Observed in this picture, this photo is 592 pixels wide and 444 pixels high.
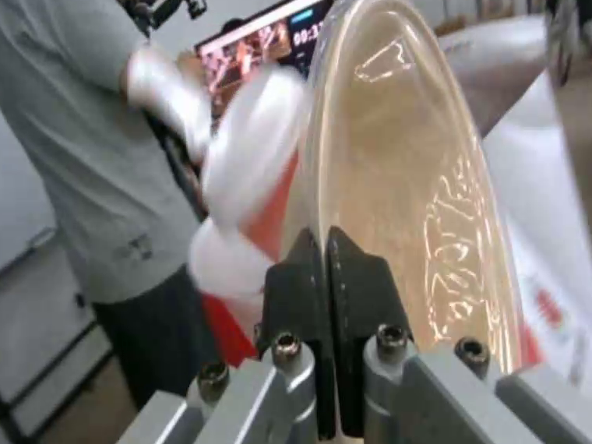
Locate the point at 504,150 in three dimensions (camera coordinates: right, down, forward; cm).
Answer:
(17.0, -4.3, 31.1)

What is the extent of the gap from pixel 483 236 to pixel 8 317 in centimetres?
247.7

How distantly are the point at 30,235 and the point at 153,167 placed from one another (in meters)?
1.549

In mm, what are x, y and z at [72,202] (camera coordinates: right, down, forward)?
(-485, -30, 805)

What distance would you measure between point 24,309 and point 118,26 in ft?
6.236

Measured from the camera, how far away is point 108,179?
2.599ft

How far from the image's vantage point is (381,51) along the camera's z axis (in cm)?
19.4

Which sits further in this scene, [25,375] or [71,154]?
[25,375]

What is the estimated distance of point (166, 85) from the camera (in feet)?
2.428

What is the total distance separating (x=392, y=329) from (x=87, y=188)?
0.842 m

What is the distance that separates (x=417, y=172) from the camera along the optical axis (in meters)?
0.209

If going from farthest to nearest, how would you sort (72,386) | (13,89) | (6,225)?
(72,386)
(6,225)
(13,89)

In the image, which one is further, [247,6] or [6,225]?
[247,6]

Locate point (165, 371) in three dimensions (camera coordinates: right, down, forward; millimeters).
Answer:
(-310, 269, 889)

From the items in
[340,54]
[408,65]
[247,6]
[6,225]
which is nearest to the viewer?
[340,54]

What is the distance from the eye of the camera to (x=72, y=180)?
78.6 cm

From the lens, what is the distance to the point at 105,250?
832 mm

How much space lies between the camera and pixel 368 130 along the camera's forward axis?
0.200 m

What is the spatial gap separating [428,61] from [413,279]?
90 millimetres

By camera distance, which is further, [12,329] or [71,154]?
[12,329]

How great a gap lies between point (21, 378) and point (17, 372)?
34mm

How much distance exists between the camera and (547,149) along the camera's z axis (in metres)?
0.307

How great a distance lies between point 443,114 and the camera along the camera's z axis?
0.212 metres
